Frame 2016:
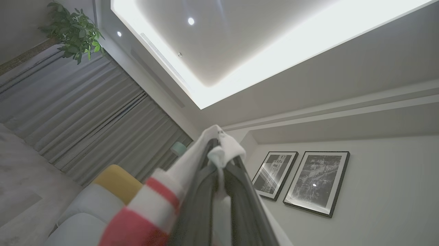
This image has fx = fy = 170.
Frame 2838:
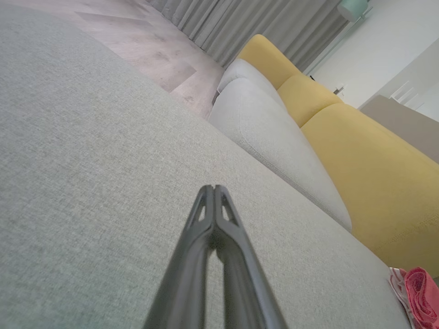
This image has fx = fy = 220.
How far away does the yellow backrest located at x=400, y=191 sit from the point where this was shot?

The depth of the yellow backrest located at x=400, y=191 is 0.77 m.

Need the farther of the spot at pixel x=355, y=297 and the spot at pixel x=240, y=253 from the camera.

Given the spot at pixel x=355, y=297 and the spot at pixel x=240, y=253, the farther one from the lens is the spot at pixel x=355, y=297.

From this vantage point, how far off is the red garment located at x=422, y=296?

The range from the camera to the red garment located at x=422, y=296 is 0.38 m.

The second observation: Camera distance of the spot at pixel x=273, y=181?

The camera sees the spot at pixel x=273, y=181 at a depth of 0.40 m.

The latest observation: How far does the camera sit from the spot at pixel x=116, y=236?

The distance from the camera to the spot at pixel x=116, y=236 comes out to 0.14 m.

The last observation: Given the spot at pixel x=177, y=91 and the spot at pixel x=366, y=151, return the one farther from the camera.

Comparing the spot at pixel x=366, y=151 and the spot at pixel x=177, y=91, the more distant object is the spot at pixel x=177, y=91.

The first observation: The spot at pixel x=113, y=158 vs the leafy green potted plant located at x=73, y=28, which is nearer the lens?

When the spot at pixel x=113, y=158 and the leafy green potted plant located at x=73, y=28 are compared by distance to the camera, the closer is the leafy green potted plant located at x=73, y=28.

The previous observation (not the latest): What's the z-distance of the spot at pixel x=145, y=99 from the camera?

The z-distance from the camera to the spot at pixel x=145, y=99 is 3.58 m.

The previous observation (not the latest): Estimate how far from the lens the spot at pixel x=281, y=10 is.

The distance between the lens and the spot at pixel x=281, y=10 is 1.50 m.

